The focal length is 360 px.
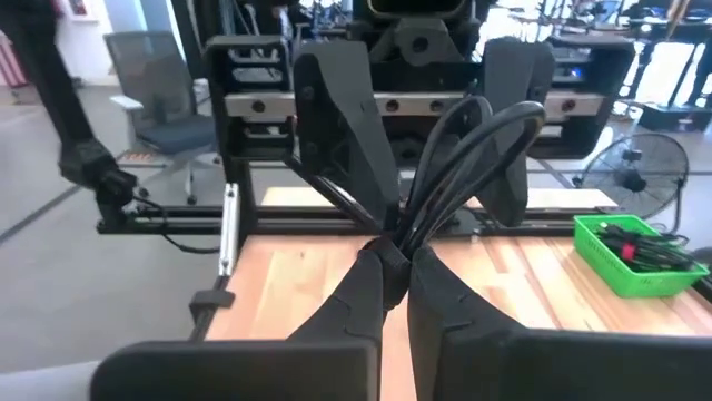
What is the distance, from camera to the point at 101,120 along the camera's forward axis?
11.455 ft

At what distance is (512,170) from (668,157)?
2.584 m

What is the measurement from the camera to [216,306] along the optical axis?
519 millimetres

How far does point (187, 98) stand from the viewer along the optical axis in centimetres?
269.1

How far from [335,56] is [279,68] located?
3.8 cm

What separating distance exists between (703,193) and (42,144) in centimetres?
548.4

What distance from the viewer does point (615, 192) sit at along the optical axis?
208.9cm

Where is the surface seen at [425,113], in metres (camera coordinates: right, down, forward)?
(0.034, -0.042, 0.168)

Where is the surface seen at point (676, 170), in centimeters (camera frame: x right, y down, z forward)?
(182.7, -18.4, 202.1)

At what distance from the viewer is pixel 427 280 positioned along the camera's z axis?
0.083 meters

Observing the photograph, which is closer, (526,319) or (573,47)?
(573,47)

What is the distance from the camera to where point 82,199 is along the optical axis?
2.486 metres

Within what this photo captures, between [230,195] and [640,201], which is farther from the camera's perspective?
[640,201]

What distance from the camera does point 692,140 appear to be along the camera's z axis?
11.088 feet

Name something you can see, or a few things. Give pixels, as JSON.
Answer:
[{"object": "cable", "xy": [397, 236]}]

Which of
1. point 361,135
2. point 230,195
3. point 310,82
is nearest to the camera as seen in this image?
point 361,135

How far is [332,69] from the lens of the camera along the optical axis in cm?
13.8
